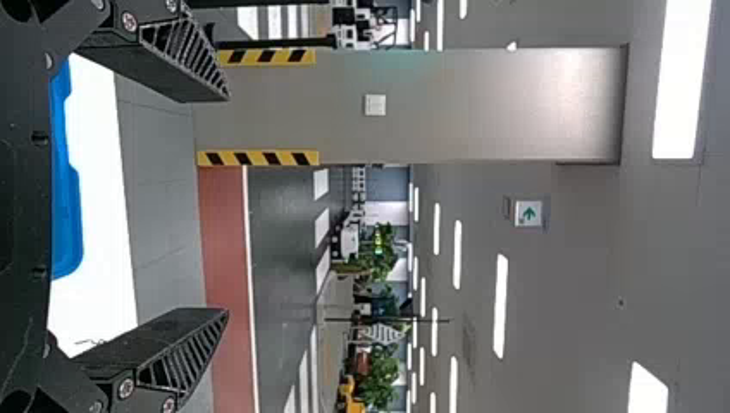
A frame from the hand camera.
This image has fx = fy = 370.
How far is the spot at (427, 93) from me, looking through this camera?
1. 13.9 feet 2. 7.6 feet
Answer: 2
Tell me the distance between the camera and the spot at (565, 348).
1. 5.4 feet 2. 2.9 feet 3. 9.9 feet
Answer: 3
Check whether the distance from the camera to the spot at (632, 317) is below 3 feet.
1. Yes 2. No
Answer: 2
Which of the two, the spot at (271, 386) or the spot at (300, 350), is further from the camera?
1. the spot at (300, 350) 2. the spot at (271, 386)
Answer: 1
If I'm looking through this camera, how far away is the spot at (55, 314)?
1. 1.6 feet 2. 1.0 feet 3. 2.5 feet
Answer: 1
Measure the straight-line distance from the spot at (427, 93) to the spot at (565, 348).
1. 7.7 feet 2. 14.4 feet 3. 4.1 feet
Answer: 1
